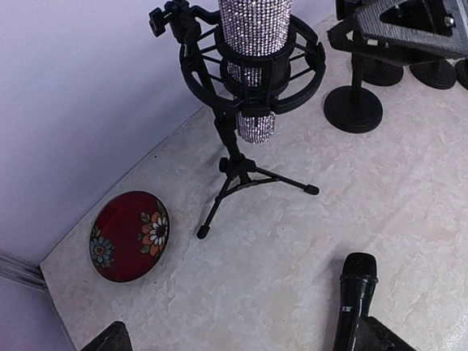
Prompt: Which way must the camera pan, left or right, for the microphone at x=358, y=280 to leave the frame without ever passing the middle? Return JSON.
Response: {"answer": "left"}

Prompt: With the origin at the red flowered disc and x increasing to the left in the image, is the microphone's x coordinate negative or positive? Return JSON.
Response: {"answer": "negative"}

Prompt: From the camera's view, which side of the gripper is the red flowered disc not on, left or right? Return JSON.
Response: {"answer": "right"}

